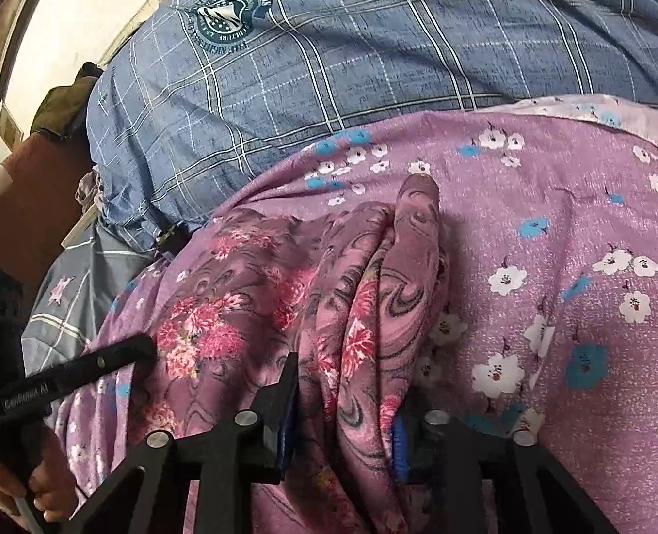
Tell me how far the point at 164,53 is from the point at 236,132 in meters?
0.225

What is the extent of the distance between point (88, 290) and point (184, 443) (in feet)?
1.817

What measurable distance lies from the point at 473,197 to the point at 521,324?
12.1 cm

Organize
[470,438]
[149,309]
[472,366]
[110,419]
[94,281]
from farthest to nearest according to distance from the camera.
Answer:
[94,281] → [149,309] → [110,419] → [472,366] → [470,438]

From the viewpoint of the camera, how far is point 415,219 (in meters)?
0.144

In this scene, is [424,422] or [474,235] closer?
[424,422]

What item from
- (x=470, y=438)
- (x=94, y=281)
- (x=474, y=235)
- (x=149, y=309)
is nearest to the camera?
(x=470, y=438)

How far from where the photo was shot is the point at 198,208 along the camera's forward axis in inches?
18.45

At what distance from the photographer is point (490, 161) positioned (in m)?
0.232

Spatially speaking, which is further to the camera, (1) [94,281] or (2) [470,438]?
(1) [94,281]

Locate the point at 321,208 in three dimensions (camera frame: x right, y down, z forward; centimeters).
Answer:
(-0.9, -6.5, 32.7)

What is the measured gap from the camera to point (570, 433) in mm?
81

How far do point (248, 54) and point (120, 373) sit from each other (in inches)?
17.43

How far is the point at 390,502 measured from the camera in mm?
75

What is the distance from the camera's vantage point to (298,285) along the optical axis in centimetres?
18.9

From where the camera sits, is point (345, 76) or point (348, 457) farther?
point (345, 76)

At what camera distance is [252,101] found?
34.6cm

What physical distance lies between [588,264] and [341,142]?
0.874 feet

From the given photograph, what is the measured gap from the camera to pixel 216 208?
45.7 cm

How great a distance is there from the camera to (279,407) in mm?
82

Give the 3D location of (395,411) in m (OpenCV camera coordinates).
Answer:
(0.020, 0.044, 0.082)

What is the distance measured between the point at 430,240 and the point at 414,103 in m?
0.232

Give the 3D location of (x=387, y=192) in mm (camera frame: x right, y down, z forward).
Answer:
(57, -74, 282)
